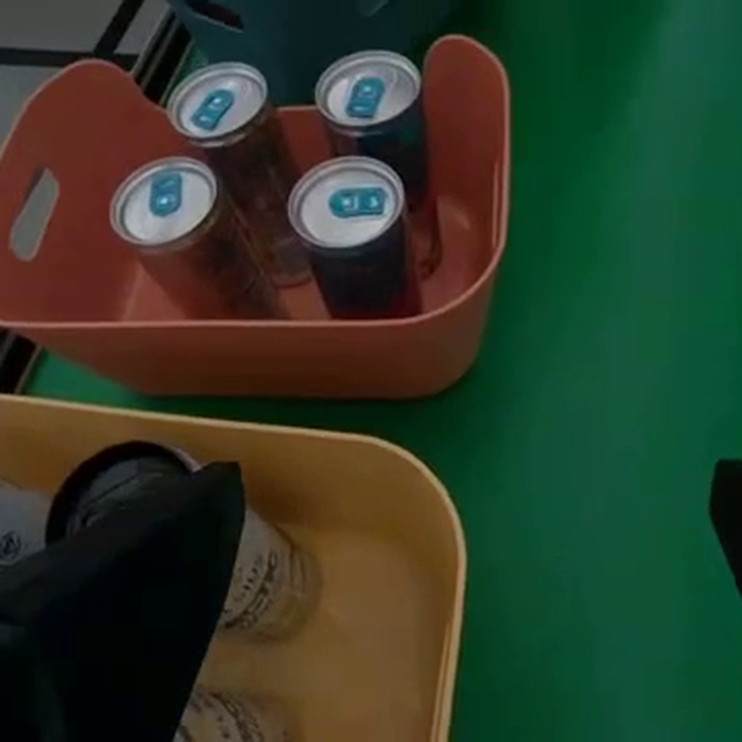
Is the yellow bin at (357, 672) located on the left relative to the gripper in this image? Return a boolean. True
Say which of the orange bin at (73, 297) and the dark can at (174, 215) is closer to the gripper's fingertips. The dark can.
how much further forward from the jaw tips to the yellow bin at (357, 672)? 16.4 cm.
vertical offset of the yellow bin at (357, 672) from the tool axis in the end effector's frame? Down by 19.6 cm.
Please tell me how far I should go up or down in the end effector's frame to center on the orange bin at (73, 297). Down by 3.8 cm.
